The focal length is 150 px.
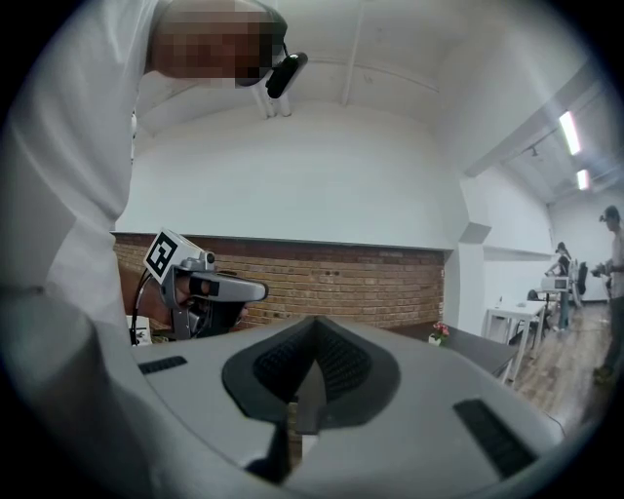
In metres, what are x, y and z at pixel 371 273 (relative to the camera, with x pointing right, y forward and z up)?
(0.462, 1.145, -0.231)

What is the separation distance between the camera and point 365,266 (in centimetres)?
115.4

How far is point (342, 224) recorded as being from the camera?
3.501 ft

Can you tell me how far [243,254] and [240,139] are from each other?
3.899ft

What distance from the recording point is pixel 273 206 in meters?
1.090

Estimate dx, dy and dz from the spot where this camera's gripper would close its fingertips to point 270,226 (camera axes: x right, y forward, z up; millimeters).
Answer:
(-326, 955, 191)

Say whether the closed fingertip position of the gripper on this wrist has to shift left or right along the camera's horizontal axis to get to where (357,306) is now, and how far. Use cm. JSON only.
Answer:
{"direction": "right", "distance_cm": 34.2}

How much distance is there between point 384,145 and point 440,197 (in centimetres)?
74.2

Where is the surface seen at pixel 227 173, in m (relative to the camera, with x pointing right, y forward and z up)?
(-0.803, 1.154, 0.653)

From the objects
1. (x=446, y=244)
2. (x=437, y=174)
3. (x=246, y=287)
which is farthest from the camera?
(x=437, y=174)

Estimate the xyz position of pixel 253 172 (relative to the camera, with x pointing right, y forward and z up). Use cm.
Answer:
(-54.3, 115.0, 62.9)

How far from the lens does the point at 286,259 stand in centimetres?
116.0

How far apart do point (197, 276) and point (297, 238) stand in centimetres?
88.3

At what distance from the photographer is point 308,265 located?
1.154m

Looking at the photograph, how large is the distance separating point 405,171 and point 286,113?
1.374 m

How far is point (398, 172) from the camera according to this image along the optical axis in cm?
116.1

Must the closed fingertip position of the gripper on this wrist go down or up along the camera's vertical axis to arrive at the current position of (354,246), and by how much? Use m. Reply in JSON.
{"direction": "up", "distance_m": 0.045}

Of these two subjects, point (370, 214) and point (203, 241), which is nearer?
point (370, 214)

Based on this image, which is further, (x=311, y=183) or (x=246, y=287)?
(x=311, y=183)

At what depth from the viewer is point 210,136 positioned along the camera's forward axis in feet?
4.166

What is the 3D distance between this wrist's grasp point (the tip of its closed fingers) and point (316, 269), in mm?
1052

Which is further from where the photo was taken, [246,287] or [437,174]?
[437,174]

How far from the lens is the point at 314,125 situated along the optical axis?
1255mm

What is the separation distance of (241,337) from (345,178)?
1.259 metres

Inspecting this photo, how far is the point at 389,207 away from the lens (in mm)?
1098

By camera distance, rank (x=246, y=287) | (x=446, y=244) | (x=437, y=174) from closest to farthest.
(x=246, y=287), (x=446, y=244), (x=437, y=174)

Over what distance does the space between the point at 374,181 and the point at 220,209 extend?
131.6 cm
